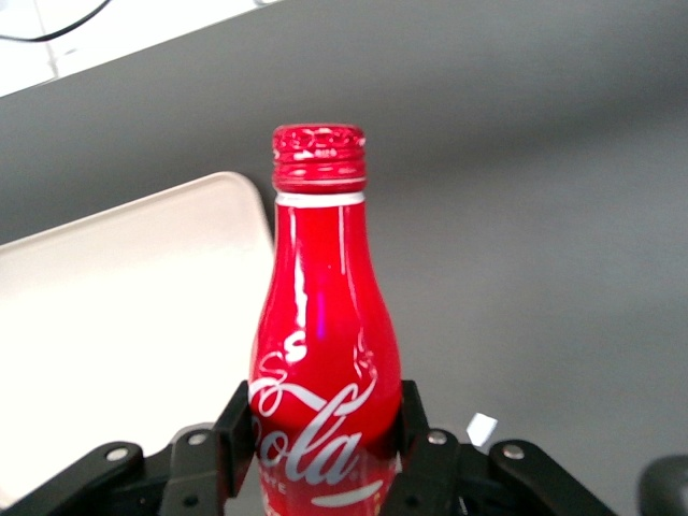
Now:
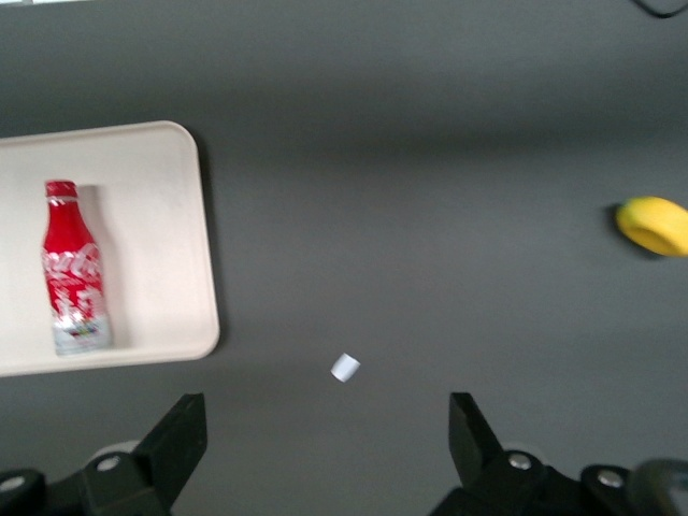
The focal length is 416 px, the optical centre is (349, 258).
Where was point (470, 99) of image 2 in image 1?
[580, 66]
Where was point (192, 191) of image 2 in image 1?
[261, 247]
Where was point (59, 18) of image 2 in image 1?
[89, 87]
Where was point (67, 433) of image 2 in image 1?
out of view
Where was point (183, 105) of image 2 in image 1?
[234, 150]
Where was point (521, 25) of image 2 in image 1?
out of view
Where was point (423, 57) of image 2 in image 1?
[508, 30]
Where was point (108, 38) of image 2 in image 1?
[141, 94]
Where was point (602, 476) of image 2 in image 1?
on the gripper
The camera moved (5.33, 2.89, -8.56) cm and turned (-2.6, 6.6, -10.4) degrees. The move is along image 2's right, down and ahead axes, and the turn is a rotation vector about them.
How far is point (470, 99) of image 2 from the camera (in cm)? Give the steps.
Match in image 1: (580, 66)
Lens distortion: small
Corrected for the turn = (580, 66) rotated by (2.6, -6.6, 10.4) degrees = (555, 94)
Parallax in x = 555 - 470 = 85 px
Pixels from centre = 555 - 349 = 206 px
Depth = (focal length × move right - pixels from centre × move ahead) / parallax = (416 × 5.33 - 206 × (-8.56)) / 85 = (2217.28 - (-1763.36)) / 85 = 3980.64 / 85 = 46.8 cm
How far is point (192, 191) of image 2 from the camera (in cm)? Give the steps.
Match in image 1: (261, 247)
Lens distortion: small
Corrected for the turn = (261, 247) rotated by (2.6, -6.6, 10.4) degrees = (215, 207)
Parallax in x = 215 - 192 = 23 px
Pixels from centre = 215 - 349 = -134 px
Depth = (focal length × move right - pixels from centre × move ahead) / parallax = (416 × 5.33 - (-134) × (-8.56)) / 23 = (2217.28 - 1147.04) / 23 = 1070.24 / 23 = 46.5 cm
